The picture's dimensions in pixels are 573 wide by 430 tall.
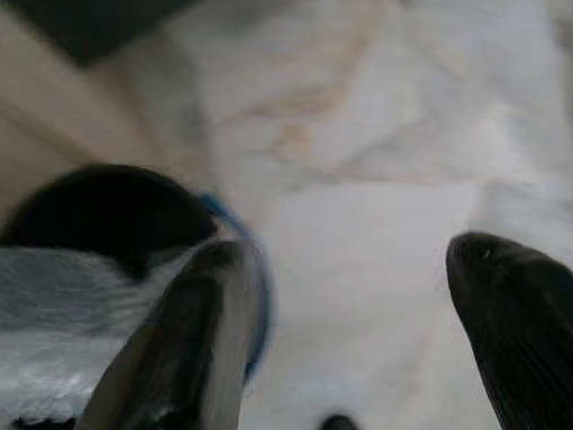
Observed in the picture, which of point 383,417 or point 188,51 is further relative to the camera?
point 188,51

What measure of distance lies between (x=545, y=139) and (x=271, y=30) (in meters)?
0.52

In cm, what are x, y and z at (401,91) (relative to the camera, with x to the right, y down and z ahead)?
(20.1, -21.4, 79.0)

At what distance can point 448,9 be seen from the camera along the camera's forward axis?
0.82 m

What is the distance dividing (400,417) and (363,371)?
8.0cm

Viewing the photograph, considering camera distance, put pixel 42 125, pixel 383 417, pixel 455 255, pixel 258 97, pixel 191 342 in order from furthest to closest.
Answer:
pixel 258 97, pixel 383 417, pixel 42 125, pixel 455 255, pixel 191 342

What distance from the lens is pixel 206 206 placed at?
488 millimetres

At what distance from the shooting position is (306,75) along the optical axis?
0.82 meters

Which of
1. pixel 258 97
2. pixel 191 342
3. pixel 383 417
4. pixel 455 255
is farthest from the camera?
pixel 258 97

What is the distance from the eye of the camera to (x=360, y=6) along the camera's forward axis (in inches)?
32.87

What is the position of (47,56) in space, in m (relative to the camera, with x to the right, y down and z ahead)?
(-0.257, -0.171, 0.509)

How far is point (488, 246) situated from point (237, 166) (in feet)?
2.42

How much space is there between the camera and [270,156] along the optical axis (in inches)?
31.41

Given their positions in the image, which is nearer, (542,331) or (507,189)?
(542,331)

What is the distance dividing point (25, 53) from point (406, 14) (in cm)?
62.8

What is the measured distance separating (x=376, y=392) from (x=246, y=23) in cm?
68.4

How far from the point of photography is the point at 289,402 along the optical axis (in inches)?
25.77

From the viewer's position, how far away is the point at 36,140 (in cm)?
41.5

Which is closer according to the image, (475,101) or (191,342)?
(191,342)

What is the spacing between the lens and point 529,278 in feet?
0.22

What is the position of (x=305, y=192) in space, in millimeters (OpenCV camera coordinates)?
(32, -36, 761)

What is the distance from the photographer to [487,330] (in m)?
0.08

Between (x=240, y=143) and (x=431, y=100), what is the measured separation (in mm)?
340
